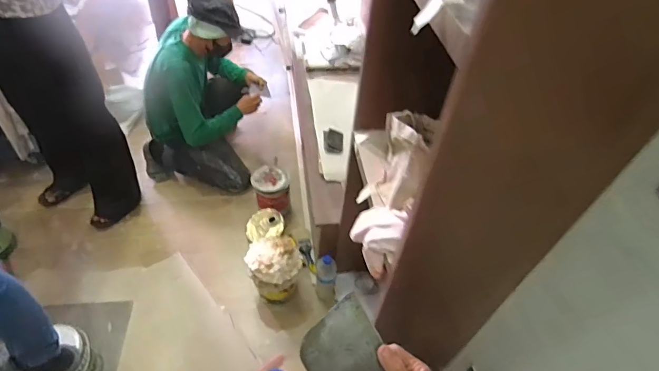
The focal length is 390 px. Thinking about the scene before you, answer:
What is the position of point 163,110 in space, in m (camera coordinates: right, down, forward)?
(-0.724, -0.326, 1.708)

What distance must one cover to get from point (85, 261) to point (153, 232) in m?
0.277

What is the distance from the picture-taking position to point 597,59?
0.636m

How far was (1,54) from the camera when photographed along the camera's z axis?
1.412 meters

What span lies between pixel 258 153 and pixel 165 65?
648 mm

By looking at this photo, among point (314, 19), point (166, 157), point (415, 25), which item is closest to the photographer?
point (415, 25)

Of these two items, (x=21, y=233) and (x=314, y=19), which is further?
(x=314, y=19)

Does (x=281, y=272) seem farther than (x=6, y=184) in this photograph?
No

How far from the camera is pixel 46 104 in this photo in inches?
61.76

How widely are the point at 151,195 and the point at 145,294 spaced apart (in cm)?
47.5

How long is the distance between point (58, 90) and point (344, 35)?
4.168 ft

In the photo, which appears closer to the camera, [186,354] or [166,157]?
[186,354]

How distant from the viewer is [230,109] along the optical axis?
5.563 feet

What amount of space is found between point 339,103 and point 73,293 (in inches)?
56.27

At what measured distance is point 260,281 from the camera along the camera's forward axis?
136.9cm

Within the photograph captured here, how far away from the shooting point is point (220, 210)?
5.968 ft

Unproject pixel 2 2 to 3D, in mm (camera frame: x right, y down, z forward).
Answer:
(-934, -523, 1116)

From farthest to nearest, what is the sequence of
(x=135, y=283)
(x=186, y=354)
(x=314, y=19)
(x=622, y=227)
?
(x=314, y=19), (x=135, y=283), (x=186, y=354), (x=622, y=227)

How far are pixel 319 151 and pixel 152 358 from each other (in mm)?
957

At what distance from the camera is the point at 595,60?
642 mm

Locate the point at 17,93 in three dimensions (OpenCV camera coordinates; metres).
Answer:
(-1.197, -0.355, 1.500)

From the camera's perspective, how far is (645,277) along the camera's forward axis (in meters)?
0.617

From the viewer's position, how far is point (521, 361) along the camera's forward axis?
3.065 feet
